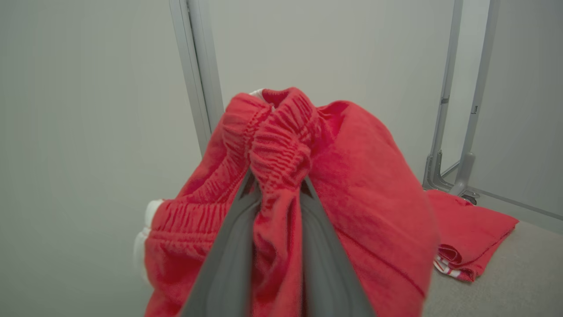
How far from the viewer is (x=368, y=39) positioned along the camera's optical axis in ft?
1.996

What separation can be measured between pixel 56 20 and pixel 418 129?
106.4 centimetres

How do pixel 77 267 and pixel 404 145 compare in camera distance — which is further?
pixel 404 145

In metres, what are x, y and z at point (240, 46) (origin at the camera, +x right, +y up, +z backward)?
(-0.088, 0.221, -0.444)

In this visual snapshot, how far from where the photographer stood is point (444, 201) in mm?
454

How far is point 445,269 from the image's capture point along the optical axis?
0.315m

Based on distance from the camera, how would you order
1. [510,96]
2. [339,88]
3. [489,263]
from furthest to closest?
1. [510,96]
2. [339,88]
3. [489,263]

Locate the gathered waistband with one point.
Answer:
(281,145)

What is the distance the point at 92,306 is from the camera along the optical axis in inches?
16.59

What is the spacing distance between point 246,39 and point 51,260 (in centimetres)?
56.2

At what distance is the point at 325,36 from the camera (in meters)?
0.538

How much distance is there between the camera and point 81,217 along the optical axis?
1.236ft

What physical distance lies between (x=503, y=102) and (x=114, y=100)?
3.548ft

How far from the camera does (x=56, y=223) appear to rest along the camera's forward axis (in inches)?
14.12

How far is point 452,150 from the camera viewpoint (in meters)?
0.985

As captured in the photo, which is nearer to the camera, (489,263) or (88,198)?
(489,263)

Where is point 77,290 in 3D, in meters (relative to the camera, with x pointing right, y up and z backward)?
(-0.407, -0.272, -0.400)

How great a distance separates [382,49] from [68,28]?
2.396 ft
